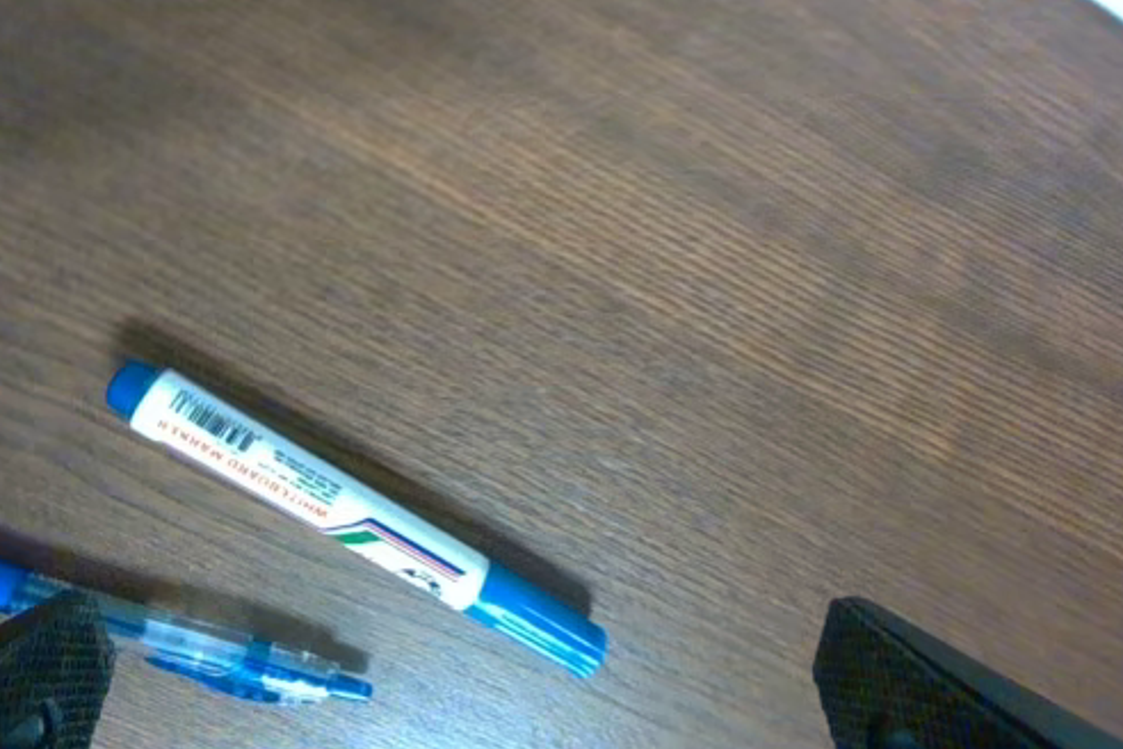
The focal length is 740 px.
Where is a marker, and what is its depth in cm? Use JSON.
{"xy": [176, 414], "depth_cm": 17.2}
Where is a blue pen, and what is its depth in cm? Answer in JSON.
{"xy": [268, 674], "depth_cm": 18.3}
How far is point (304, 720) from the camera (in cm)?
19.4
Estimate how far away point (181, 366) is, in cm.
18.6
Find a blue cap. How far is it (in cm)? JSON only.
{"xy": [514, 608], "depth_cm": 18.8}
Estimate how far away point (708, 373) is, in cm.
20.8
